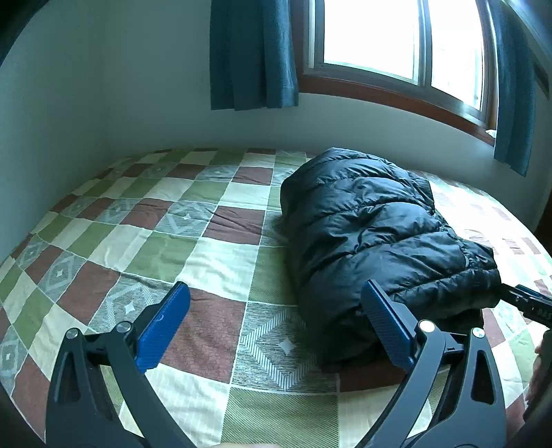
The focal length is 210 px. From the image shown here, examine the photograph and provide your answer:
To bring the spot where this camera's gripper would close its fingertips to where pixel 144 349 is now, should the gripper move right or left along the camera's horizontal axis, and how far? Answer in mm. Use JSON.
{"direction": "left", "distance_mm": 49}

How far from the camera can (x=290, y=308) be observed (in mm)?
241

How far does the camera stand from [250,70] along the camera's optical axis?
545 millimetres

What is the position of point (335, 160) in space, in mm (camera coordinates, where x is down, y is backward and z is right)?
(-102, -323, 97)

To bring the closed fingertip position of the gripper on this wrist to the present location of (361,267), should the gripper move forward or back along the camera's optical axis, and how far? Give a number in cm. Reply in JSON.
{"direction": "forward", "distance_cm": 4.1}

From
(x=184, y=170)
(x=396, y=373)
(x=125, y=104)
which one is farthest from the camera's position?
(x=125, y=104)

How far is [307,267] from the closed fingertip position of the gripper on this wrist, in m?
0.090

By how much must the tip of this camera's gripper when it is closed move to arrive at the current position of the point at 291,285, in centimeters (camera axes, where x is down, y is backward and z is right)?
(4.4, -14.2, 2.1)

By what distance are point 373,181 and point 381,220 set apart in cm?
7.4

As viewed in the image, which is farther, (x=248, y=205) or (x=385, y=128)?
(x=385, y=128)

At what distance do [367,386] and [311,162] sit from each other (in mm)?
336

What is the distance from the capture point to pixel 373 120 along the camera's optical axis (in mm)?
700

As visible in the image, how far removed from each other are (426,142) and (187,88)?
1.009 m

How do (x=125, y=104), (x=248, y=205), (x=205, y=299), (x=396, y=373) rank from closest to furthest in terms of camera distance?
(x=396, y=373) → (x=205, y=299) → (x=248, y=205) → (x=125, y=104)

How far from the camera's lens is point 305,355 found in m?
0.188

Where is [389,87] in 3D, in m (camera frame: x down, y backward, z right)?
(-0.559, -0.648, 0.467)

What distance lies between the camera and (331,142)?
75.6 cm

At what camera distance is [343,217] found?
0.754 feet

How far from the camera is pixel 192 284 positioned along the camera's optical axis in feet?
0.845

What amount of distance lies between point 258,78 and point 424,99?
698 mm

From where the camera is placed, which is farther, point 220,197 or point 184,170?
point 184,170

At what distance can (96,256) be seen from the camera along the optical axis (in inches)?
10.89

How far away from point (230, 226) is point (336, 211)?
20.1cm

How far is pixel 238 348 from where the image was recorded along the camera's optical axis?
0.628 feet

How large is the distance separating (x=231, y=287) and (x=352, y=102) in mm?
762

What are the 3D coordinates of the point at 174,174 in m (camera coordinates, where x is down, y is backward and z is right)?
(-0.142, -0.547, -0.282)
